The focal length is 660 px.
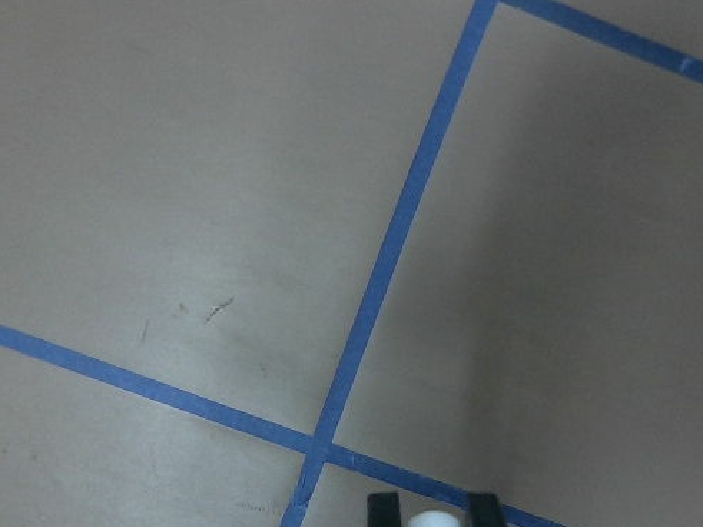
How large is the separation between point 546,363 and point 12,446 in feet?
0.89

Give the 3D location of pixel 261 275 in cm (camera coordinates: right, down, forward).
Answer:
(-4.4, 0.6, 32.9)

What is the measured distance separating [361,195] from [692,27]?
0.18m

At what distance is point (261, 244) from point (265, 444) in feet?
0.33

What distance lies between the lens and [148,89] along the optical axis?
32.4 cm

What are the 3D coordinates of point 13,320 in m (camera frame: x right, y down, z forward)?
(-0.166, 0.028, 0.334)

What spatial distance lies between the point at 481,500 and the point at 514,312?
0.19 metres

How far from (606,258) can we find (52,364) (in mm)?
280

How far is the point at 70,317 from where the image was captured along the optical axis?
13.11 inches

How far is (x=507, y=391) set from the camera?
331 millimetres

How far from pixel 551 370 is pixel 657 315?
2.34 inches

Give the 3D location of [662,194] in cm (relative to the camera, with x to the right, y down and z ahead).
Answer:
(15.2, -3.4, 32.2)

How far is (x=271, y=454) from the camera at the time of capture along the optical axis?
13.20 inches

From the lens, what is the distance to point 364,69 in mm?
321

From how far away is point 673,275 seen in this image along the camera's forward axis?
32.4cm

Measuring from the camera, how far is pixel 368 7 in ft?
1.05

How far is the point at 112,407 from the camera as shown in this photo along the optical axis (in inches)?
13.21

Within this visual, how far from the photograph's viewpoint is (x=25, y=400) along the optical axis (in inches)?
13.24
